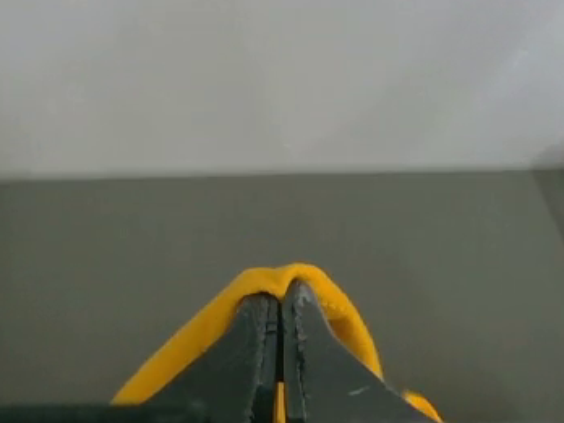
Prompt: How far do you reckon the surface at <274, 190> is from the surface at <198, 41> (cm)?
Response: Just about 20.0 cm.

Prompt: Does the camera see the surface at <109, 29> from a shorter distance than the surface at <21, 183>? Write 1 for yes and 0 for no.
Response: 1

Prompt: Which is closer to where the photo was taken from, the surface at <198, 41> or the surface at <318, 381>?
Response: The surface at <318, 381> is the nearer one.

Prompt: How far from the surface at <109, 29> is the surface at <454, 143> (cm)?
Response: Close to 39.1 cm.

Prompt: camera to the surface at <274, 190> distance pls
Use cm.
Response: Somewhere near 60.0 cm.

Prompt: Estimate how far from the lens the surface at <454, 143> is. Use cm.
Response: About 66.1 cm.

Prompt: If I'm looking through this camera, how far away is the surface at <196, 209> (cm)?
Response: I'd say 55.8 cm.

